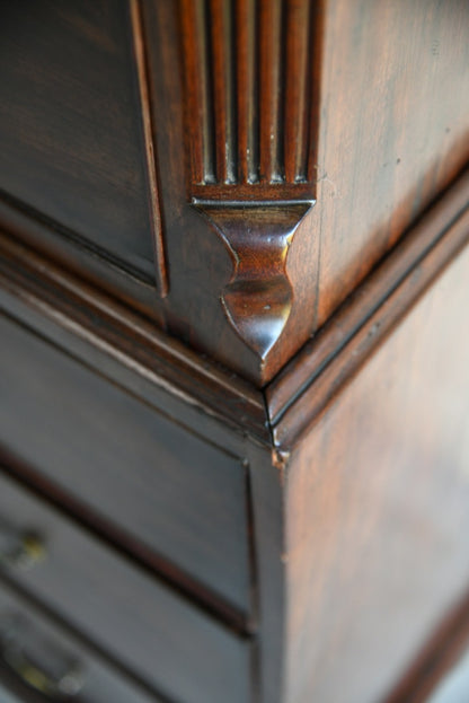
Tell me if the wooden bracket ornament @ x=257, y=266 is nearer to the camera than 770 mm. Answer: Yes.
How far would I have to move to get from pixel x=176, y=123 to the wooden bracket ornament @ x=257, y=266 in a straight line, in millimeters? Answer: 76 mm.
For this image, is pixel x=313, y=301 less than 1000 mm away from the camera? Answer: Yes.
pixel x=176, y=123 further from lens than pixel x=224, y=485 Answer: No.
What's the range from the camera to pixel x=91, y=281, in millimeters? Answer: 645 mm.
Based on this photo, what's the distance between pixel x=313, y=301 and pixel x=224, y=485, in millimeters? Answer: 138 mm.
